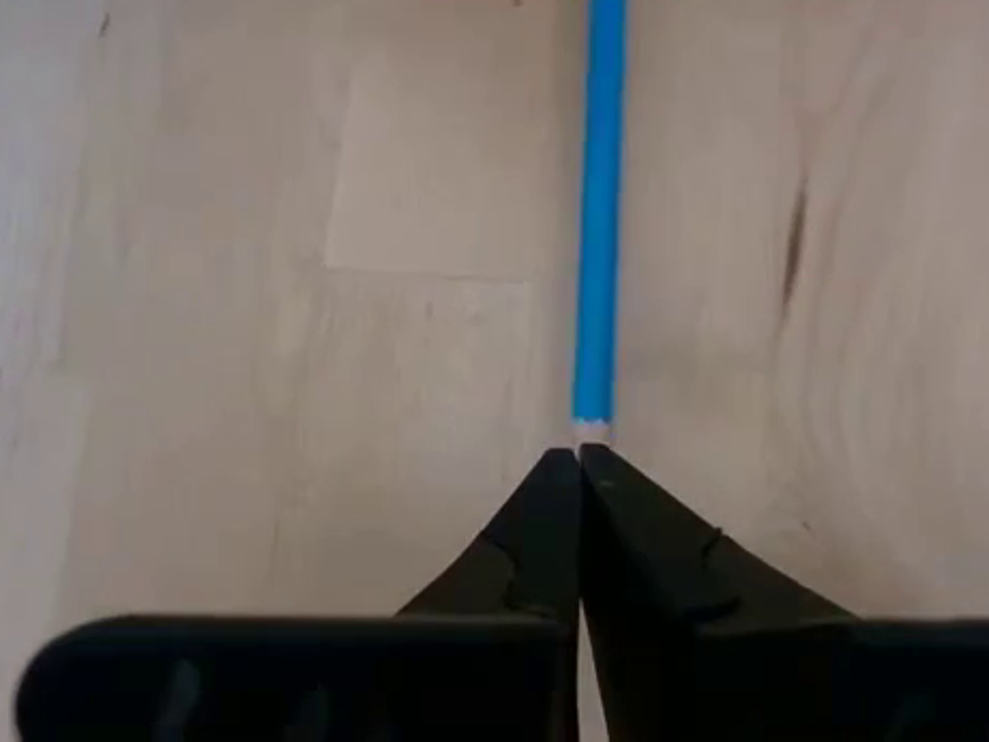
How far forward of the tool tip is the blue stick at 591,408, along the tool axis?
approx. 1.4 centimeters

